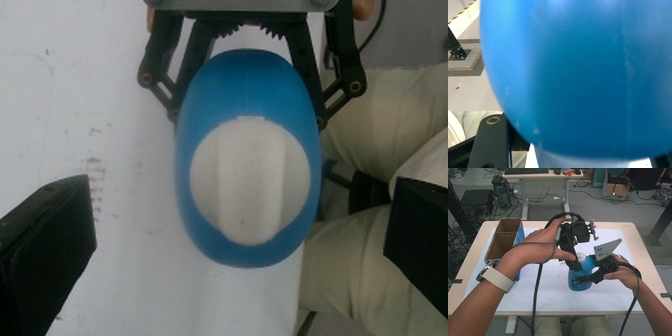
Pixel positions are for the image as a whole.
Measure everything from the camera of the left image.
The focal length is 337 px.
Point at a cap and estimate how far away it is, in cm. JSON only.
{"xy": [252, 174], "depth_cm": 9.7}
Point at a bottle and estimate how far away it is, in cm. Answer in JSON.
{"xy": [241, 98], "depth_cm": 11.5}
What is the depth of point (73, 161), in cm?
38.4
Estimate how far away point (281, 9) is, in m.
0.131
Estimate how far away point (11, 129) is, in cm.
39.5
